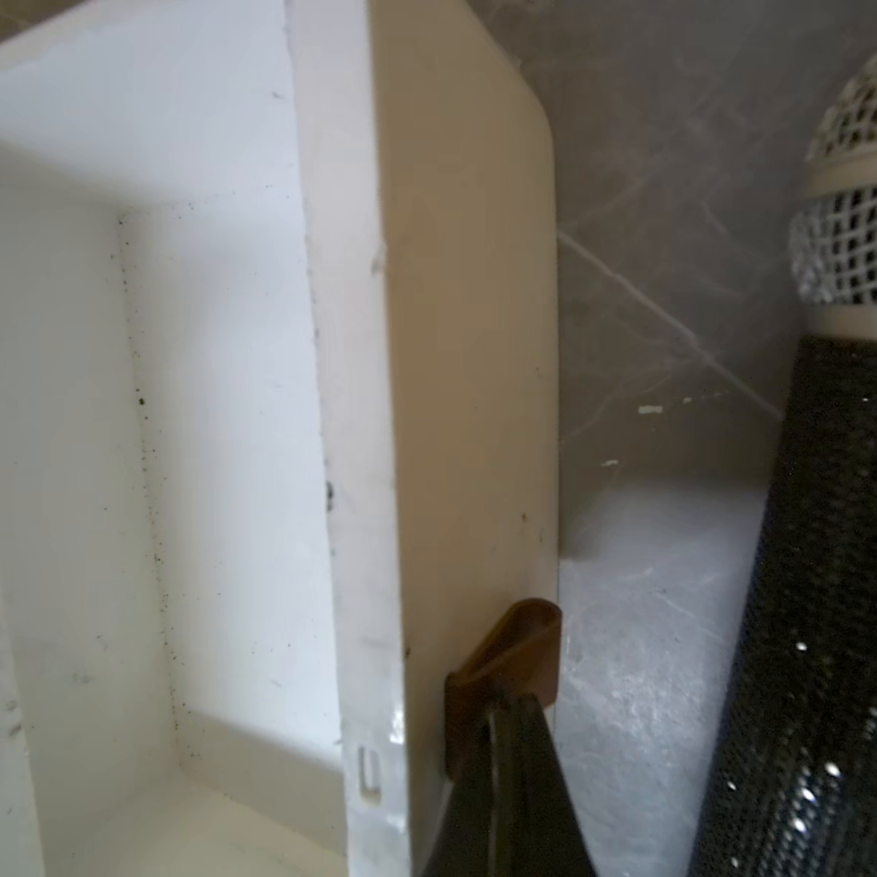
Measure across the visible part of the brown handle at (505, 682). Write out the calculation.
Real size: about 3.5 cm
Endpoints: (444, 749), (562, 621)
Size in pixels = sqrt((562 - 444)^2 + (749 - 621)^2) = 174 px
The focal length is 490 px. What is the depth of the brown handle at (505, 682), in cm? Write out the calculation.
Distance from the camera = focal length * real size / size in pixels = 490 * 3.5 / 174 = 9.9 cm
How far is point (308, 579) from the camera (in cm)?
17.9
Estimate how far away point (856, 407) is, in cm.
8.2
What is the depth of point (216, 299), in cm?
17.2
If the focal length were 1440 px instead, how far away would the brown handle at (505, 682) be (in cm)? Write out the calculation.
Distance from the camera = focal length * real size / size in pixels = 1440 * 3.5 / 174 = 29.0 cm
